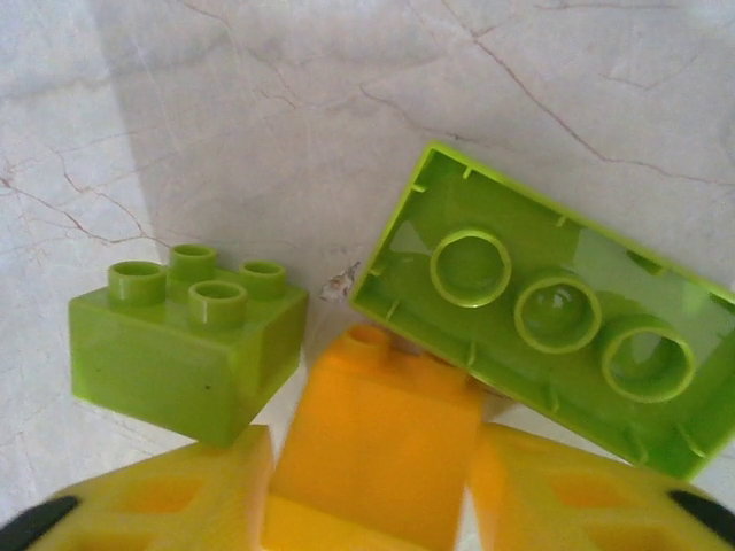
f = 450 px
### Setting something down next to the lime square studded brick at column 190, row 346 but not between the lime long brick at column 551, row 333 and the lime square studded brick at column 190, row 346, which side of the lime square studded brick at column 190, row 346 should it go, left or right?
left

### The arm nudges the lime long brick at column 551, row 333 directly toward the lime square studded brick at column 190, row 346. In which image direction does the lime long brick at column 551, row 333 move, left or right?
left

